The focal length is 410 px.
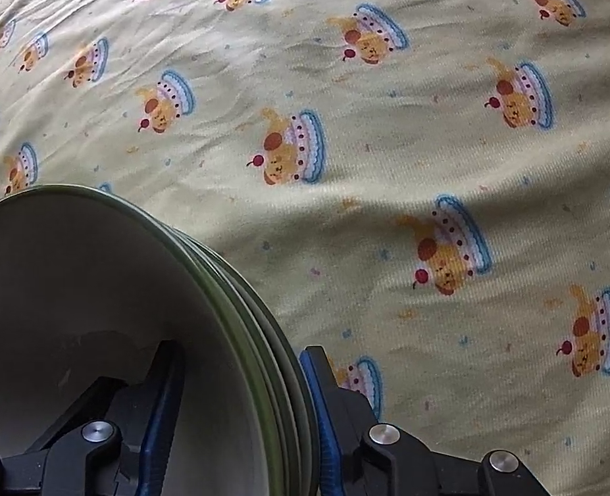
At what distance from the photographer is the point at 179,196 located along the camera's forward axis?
191 mm

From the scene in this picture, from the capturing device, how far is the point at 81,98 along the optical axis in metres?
0.22

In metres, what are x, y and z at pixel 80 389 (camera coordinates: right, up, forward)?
(-0.081, -0.053, 0.126)

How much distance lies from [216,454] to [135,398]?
0.04m

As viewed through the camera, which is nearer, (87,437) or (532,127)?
(87,437)

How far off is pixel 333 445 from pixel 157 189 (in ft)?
0.52

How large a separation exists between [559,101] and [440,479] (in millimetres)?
177

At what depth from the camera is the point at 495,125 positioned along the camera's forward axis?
0.17 meters

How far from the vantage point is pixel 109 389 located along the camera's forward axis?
113mm

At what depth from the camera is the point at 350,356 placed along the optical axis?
16.3cm

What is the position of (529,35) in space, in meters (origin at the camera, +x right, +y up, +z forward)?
(0.123, 0.110, 0.169)

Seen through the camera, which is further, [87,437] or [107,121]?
[107,121]

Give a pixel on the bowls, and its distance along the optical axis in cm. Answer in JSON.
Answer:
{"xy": [33, 302], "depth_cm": 10.9}

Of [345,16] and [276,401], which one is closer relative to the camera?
[276,401]

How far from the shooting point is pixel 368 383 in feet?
0.53

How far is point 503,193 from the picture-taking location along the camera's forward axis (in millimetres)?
161

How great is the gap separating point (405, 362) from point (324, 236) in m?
0.06

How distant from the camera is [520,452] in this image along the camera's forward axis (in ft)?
0.46
